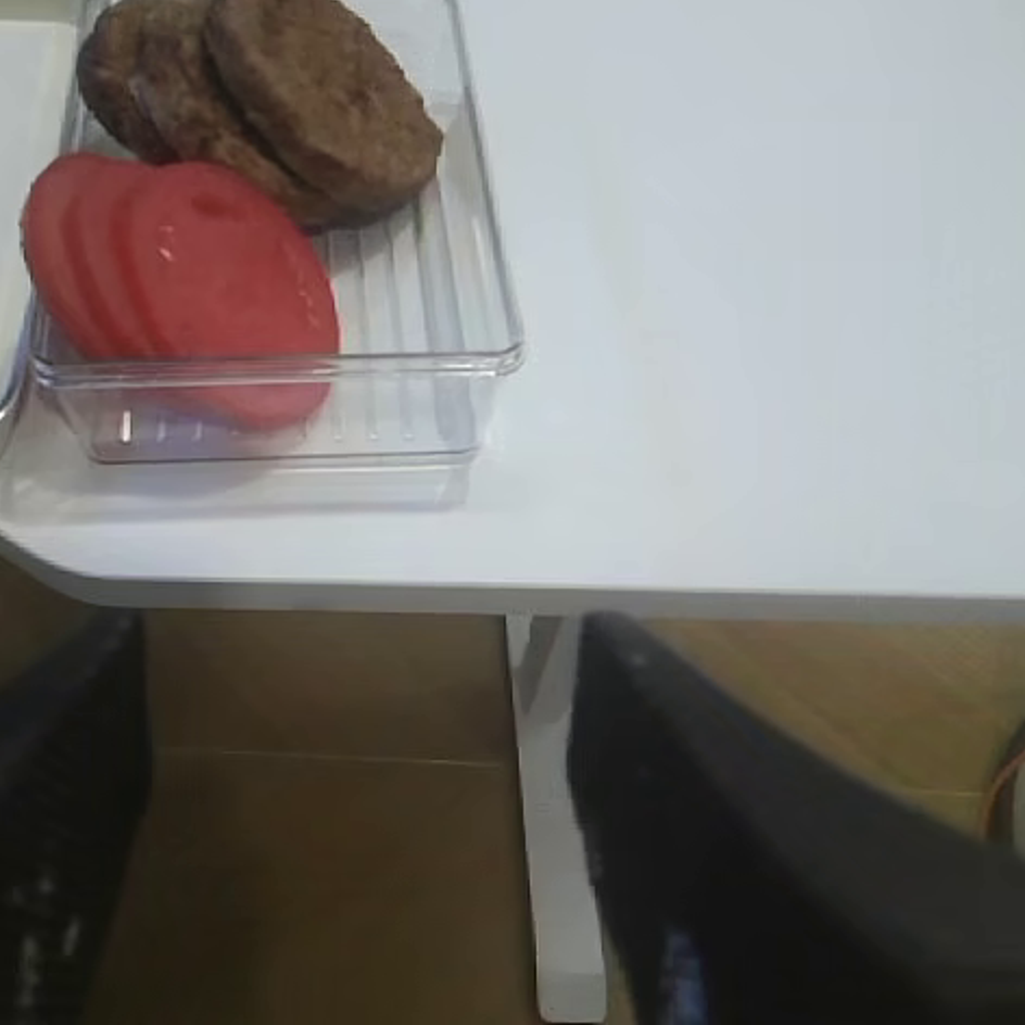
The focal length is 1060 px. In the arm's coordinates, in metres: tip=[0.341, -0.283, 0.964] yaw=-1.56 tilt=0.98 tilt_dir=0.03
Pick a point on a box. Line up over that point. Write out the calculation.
Box: pixel (415, 409)
Going straight down, the gripper lands at: (376, 949)
Offset right in the picture ≈ 0.014 m
Offset up in the picture ≈ 0.159 m
Picture right, in the arm's axes = (cos(yaw), sin(yaw)) = (cos(-1.56), sin(-1.56)) = (0.011, -1.000)
Picture up, in the arm's axes = (-sin(yaw), cos(yaw)) = (1.000, 0.011)
Move = offset right · picture right + offset up · picture up = 0.014 · (0.011, -1.000) + 0.159 · (1.000, 0.011) = (0.159, -0.012) m
New position = tip + move = (0.341, -0.283) + (0.159, -0.012) = (0.500, -0.295) m
Length of the move = √(0.159² + (-0.012)²) = 0.159 m
Lined up already (within 0.02 m)? 0.159 ≥ 0.02, so no
